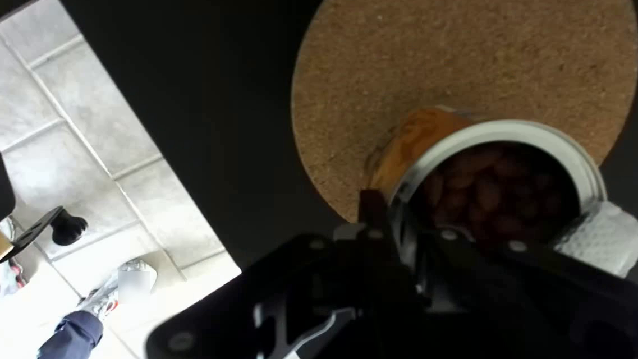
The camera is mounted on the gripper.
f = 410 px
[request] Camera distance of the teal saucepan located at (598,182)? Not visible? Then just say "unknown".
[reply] unknown
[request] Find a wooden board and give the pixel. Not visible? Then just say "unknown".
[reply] (467,56)
